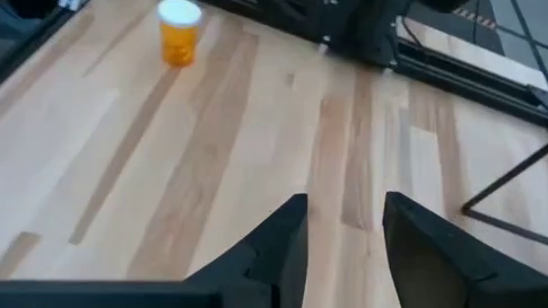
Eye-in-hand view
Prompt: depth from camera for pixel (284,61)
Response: Close to 0.51 meters.

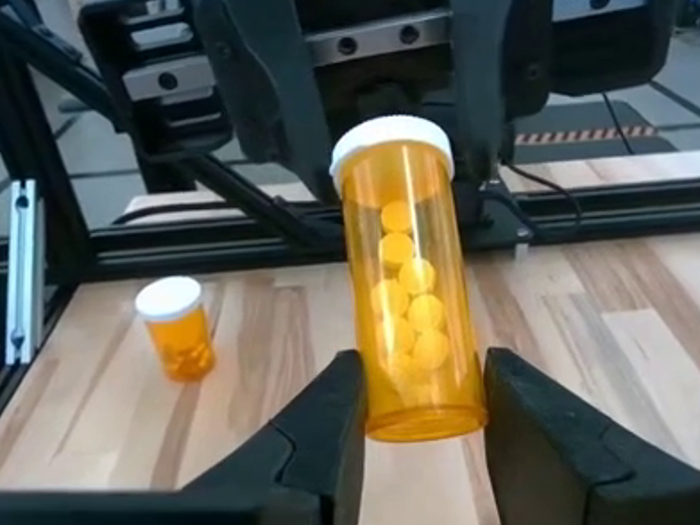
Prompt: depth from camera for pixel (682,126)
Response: Close to 2.90 meters.

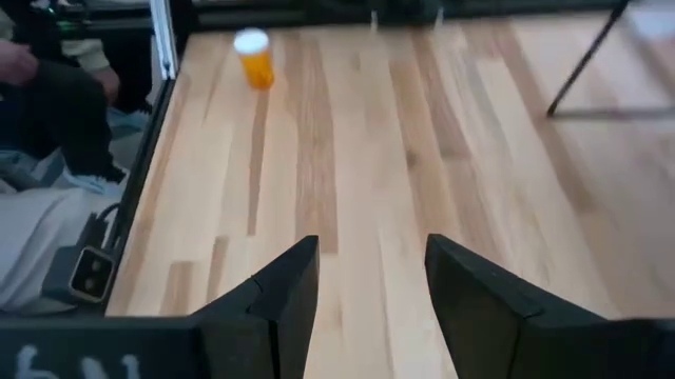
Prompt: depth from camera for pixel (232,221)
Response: Close to 0.38 meters.

